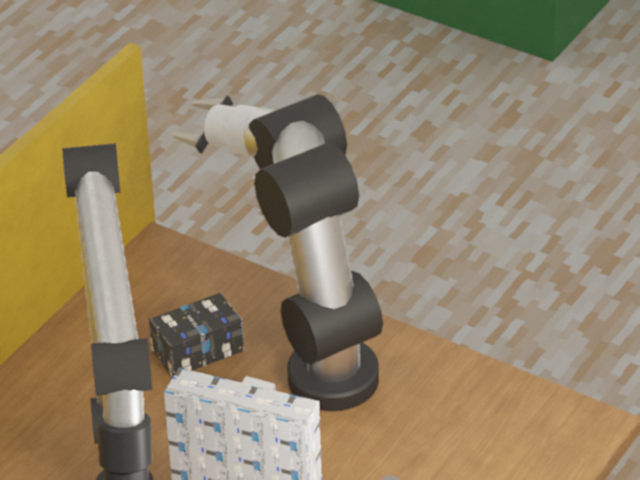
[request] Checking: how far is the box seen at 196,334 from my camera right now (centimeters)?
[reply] Roughly 379 centimetres from the viewpoint.
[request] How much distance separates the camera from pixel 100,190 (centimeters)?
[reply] Maybe 323 centimetres.
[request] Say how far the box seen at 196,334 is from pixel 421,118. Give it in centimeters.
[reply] Close to 177 centimetres.
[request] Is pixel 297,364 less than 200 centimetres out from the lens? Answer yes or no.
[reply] No.
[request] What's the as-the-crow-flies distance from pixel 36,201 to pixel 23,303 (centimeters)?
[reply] I'd say 17 centimetres.
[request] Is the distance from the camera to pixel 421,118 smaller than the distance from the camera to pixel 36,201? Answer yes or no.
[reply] No.
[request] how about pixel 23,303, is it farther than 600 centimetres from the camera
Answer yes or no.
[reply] No.
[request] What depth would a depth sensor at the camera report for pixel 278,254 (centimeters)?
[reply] Pixel 278,254 sits about 514 centimetres away.
